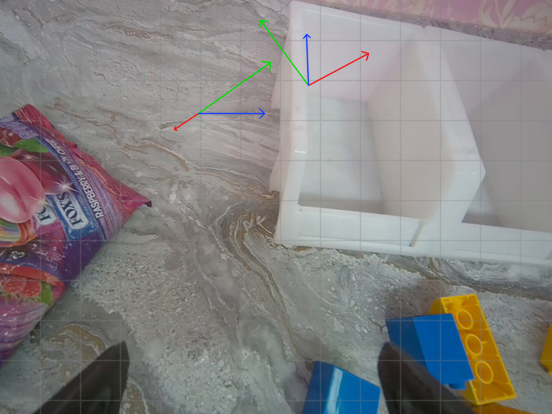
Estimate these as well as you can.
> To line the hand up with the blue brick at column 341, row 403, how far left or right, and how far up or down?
Depth aside, aligning with the blue brick at column 341, row 403 needs a move of 5.2 centimeters to the right and 7.6 centimeters down.
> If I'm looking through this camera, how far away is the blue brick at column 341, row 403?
Relative to the camera, the blue brick at column 341, row 403 sits at a depth of 15.3 centimeters.
